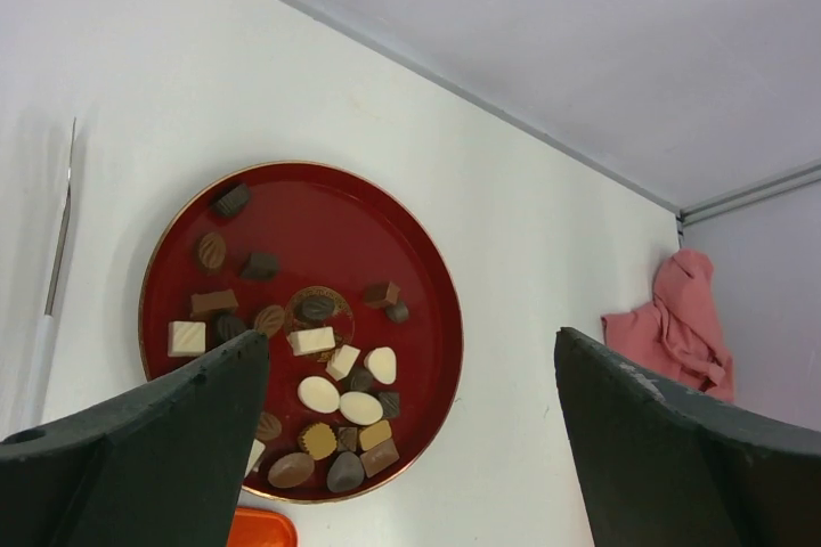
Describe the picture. Two dark gripper fingers reach over a white surface with a round red tray of assorted chocolates, a thin rod on the left, part of an orange object at the bottom, and a crumpled pink cloth on the right.
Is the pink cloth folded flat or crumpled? Crumpled
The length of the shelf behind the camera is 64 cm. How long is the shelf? 64 cm
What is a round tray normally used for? It is used for holding, serving or carrying items such as food.
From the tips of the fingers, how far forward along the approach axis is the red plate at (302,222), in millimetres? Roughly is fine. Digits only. 257
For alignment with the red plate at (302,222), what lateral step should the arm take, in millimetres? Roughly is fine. left by 104
